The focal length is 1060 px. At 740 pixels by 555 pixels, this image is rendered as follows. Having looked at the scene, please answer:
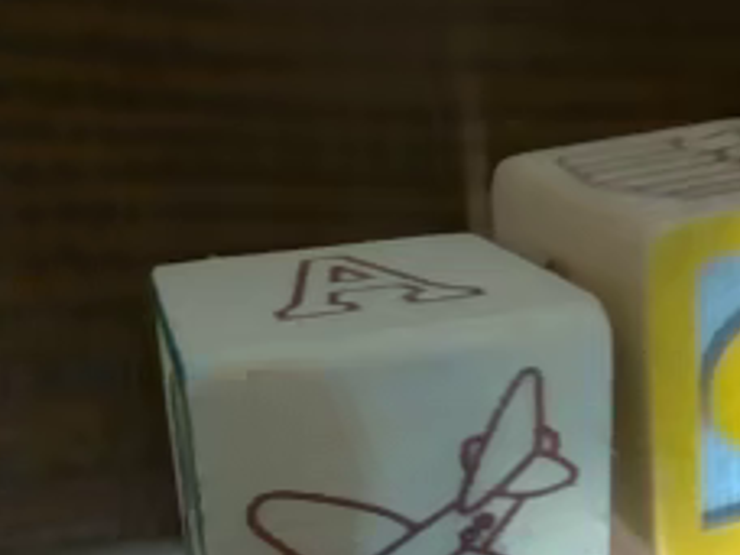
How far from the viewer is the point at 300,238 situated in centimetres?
9.9

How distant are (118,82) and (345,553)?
4.5 cm

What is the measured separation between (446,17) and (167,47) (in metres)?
0.025

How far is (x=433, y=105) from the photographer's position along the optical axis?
0.099m

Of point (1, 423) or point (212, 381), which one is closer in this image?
point (212, 381)

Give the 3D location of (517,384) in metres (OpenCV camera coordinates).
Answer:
(0.010, 0.007, 0.072)

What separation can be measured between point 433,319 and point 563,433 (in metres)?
0.013

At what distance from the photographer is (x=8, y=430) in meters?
0.096

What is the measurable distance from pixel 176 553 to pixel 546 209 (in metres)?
0.050

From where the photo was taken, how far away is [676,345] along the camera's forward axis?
76 mm

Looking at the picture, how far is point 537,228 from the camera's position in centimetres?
8.8

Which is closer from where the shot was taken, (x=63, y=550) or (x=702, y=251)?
(x=702, y=251)

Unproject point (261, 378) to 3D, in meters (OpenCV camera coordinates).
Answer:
(-0.007, 0.007, 0.068)

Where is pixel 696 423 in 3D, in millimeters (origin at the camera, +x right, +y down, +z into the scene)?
(25, 11, 78)

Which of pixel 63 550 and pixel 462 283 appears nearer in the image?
pixel 462 283

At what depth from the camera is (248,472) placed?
2.73 inches

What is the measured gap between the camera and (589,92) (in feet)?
0.337

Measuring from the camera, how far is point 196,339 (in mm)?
71

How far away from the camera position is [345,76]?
97mm

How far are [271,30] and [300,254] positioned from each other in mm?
20
